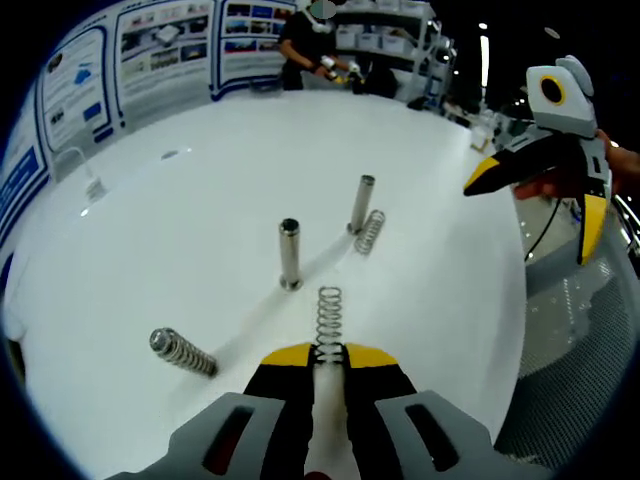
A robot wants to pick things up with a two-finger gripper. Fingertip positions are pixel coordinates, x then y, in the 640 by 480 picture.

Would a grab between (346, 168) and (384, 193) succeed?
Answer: No

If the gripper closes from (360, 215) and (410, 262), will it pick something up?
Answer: No

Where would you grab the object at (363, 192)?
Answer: [[347, 190], [390, 222]]

